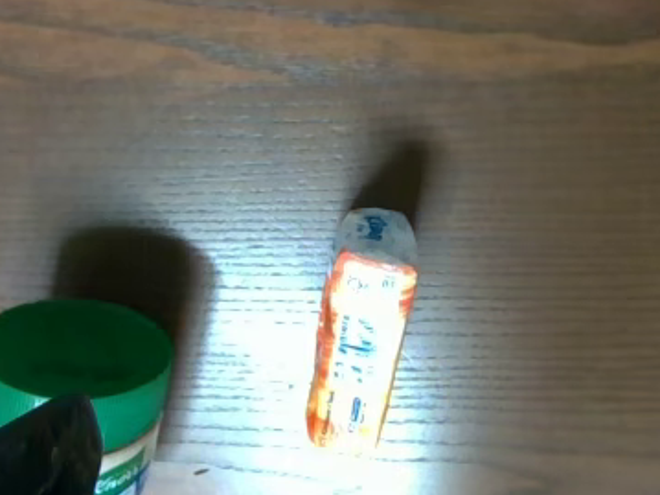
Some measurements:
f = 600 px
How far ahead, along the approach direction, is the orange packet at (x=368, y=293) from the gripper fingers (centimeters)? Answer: 8.8 cm.
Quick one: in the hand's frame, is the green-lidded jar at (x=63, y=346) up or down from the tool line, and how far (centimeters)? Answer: Down by 5.8 cm.
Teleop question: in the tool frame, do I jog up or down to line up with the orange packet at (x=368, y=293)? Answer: Down.
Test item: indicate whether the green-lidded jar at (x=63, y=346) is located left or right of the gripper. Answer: Left.
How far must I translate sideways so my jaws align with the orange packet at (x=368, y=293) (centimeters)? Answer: Left by 0.6 cm.
